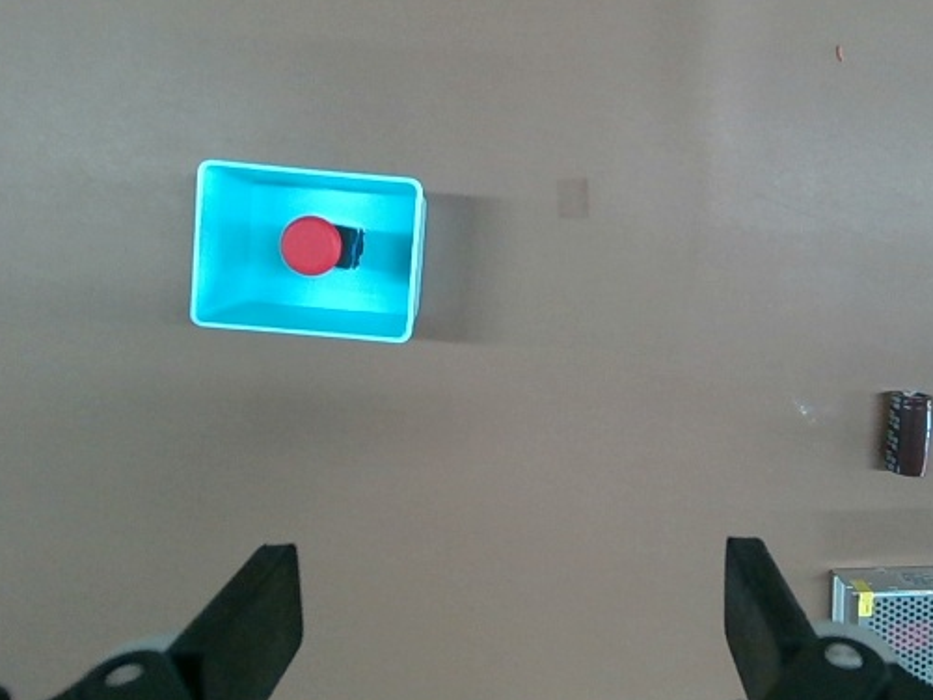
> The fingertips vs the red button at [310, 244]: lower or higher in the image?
The fingertips are lower in the image.
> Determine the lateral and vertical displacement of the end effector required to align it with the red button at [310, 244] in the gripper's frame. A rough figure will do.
Move 15 centimetres left and 6 centimetres up.
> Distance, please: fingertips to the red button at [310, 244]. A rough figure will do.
34 centimetres away.
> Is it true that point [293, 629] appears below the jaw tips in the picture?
Yes.
